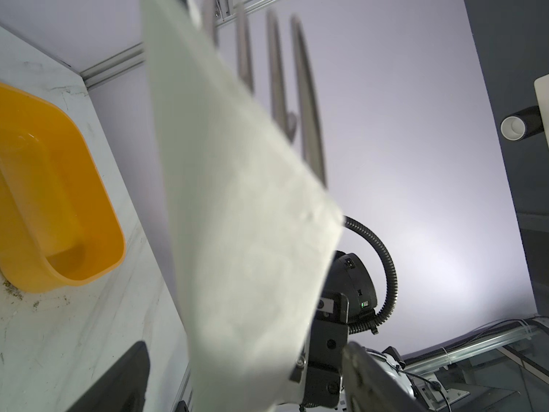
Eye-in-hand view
Query: From the jaws, how far left or right is the yellow tub at (30, 182)? (in centimeters)
Result: Left by 31.7 cm.
Query: How far does the arm still need to advance before the fingertips are even with the yellow tub at (30, 182)? (in centimeters)
Result: 28.7 cm.
